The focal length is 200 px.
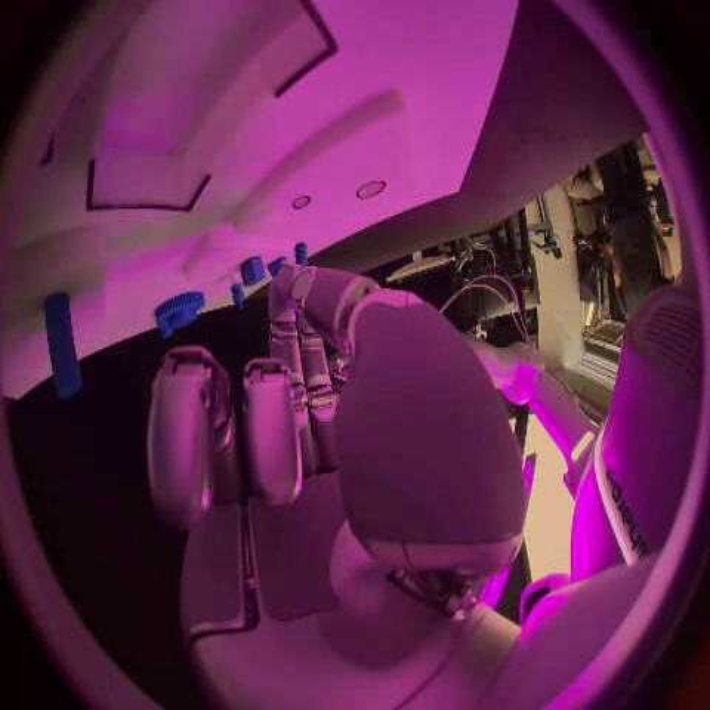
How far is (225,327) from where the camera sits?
1.074ft

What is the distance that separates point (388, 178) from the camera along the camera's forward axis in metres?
0.118

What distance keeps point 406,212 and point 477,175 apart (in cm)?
8.7

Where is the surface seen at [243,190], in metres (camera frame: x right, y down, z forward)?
(-0.055, -0.067, 0.080)

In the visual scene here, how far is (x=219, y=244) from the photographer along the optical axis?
115 mm

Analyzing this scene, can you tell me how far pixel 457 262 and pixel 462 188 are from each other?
48.88 inches

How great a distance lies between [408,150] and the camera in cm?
9.2

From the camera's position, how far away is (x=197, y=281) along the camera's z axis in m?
0.153

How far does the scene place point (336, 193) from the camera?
0.114 metres

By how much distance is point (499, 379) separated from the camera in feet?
1.235

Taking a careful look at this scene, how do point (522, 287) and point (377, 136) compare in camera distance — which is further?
point (522, 287)

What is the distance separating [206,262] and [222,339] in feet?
0.756

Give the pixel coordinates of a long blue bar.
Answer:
[59, 343]

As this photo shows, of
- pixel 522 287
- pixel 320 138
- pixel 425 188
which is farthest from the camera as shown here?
pixel 522 287

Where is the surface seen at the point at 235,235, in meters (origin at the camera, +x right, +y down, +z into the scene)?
(-0.079, -0.065, 0.115)

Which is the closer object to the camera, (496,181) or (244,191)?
(244,191)

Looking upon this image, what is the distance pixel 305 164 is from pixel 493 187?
241 millimetres

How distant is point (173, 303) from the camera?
0.155 metres
